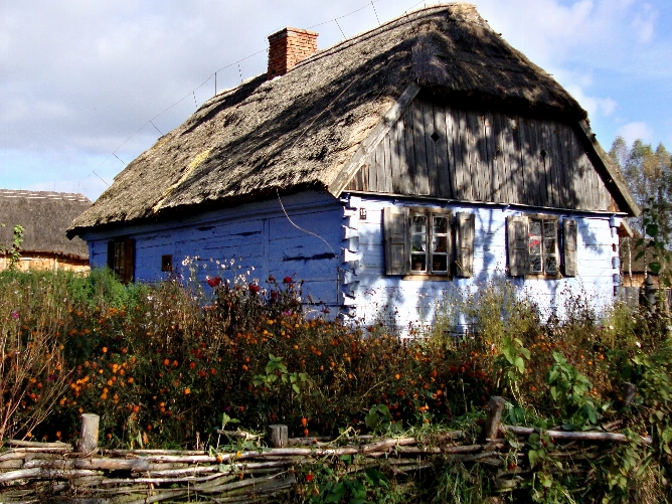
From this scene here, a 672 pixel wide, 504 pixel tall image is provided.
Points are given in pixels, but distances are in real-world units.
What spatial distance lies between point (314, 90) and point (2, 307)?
8264mm

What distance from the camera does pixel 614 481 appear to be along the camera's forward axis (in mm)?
5022

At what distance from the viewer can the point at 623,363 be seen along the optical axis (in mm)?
5898

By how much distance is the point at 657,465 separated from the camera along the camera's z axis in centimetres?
534

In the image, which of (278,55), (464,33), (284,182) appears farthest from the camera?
(278,55)

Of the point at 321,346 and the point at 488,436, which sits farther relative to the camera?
the point at 321,346

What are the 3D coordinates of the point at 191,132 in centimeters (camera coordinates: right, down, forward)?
(-329, -273, 1700)

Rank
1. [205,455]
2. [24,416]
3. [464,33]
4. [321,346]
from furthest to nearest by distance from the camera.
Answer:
[464,33], [321,346], [24,416], [205,455]

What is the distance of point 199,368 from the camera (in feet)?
17.4

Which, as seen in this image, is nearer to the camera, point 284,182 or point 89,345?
point 89,345

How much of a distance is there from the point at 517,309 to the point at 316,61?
28.5 feet

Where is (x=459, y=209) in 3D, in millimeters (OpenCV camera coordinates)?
(1839, -630, 10937)

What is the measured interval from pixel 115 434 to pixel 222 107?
43.5ft

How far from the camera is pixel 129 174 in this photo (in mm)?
17396

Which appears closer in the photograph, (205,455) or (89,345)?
(205,455)

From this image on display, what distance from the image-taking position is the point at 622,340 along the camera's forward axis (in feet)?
24.9

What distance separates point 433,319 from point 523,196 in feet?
9.11

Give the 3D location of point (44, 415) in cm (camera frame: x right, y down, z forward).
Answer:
(-191, 108, 487)

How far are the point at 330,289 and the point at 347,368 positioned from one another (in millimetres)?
4093

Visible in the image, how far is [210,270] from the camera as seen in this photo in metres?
12.4

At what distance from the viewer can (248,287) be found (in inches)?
294

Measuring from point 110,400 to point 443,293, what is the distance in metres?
6.26

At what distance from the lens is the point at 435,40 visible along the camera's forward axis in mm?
11372
